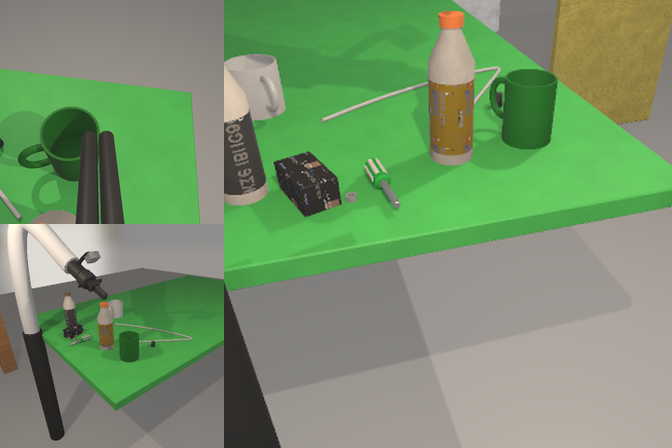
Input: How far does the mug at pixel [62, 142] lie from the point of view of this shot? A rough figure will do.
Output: The camera's distance to the mug at pixel [62, 142] comes out to 0.4 meters.
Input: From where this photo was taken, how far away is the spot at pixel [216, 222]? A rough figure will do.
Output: The scene depth at the spot at pixel [216, 222] is 1.0 meters.
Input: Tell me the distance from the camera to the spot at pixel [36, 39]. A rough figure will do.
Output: Seen from the camera, the spot at pixel [36, 39] lies at a depth of 1.5 meters.
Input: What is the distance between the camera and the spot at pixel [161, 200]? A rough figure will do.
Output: From the viewpoint of this photo, the spot at pixel [161, 200] is 0.3 meters away.
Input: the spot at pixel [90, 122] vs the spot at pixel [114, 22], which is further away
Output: Of the pair the spot at pixel [90, 122] and the spot at pixel [114, 22], the one farther out is the spot at pixel [114, 22].
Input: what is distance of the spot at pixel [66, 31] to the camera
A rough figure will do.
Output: The spot at pixel [66, 31] appears at a camera distance of 1.5 meters.
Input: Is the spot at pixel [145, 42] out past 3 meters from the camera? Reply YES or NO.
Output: NO.
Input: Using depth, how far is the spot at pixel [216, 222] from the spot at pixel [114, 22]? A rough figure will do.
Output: The 3D distance between the spot at pixel [216, 222] and the spot at pixel [114, 22] comes to 1.3 meters.
